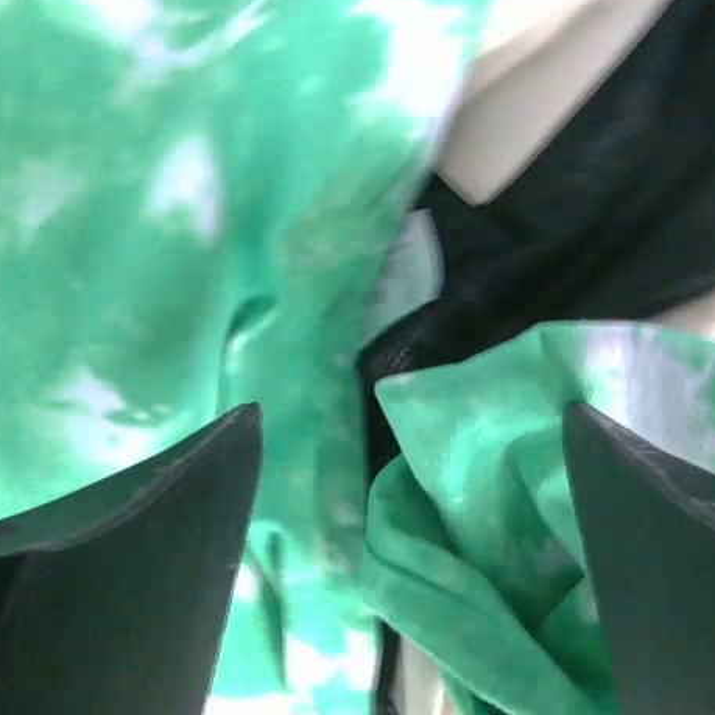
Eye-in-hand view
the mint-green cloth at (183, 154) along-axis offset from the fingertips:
8 cm
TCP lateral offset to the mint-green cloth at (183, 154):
left by 7 cm
